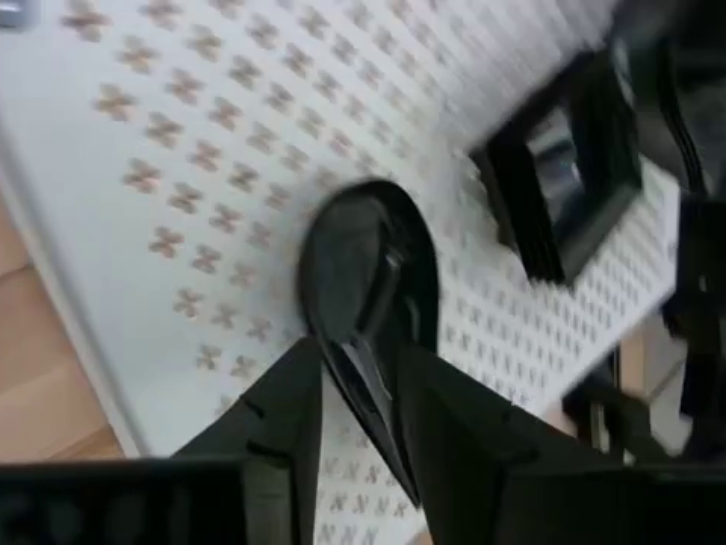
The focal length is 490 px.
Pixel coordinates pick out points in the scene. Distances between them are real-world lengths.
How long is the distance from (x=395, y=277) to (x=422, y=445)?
0.238ft

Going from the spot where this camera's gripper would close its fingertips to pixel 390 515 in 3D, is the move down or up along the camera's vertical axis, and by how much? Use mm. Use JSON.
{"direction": "down", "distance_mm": 71}

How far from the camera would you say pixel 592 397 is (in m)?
0.608

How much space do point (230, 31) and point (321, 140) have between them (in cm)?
3.6

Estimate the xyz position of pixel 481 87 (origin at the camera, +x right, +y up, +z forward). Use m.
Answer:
(0.041, 0.065, 0.175)

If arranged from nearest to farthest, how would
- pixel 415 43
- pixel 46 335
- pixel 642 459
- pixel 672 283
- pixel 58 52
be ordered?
pixel 58 52 → pixel 415 43 → pixel 46 335 → pixel 672 283 → pixel 642 459

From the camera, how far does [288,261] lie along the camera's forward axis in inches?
5.29

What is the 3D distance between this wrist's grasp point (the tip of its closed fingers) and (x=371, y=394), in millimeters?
46

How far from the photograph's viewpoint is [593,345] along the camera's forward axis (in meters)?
0.269

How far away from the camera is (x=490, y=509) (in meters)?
0.064

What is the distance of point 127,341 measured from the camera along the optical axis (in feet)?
0.357

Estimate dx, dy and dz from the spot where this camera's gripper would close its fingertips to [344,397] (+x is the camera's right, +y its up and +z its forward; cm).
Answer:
(-0.7, -1.9, 4.2)

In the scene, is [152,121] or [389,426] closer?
[152,121]

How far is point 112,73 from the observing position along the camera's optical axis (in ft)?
0.320

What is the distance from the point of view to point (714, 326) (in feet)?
1.598

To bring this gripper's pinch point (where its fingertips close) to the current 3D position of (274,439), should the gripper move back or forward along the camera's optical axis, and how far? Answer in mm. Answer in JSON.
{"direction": "back", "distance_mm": 47}

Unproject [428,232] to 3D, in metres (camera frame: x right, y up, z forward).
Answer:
(0.021, 0.013, 0.162)

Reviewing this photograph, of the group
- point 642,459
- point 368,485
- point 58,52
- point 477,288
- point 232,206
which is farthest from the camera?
point 642,459

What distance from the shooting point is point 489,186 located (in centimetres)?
18.0

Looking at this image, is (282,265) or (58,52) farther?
(282,265)

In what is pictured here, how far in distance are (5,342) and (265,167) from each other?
18.5 cm

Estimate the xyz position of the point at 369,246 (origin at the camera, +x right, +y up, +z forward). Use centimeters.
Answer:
(0.2, 0.8, 14.9)

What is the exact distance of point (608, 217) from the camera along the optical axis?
195mm

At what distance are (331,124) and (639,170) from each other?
13.2 cm

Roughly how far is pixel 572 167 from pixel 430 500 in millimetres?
144

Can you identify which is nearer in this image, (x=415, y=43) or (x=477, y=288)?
(x=415, y=43)

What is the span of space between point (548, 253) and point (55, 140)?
0.490 feet
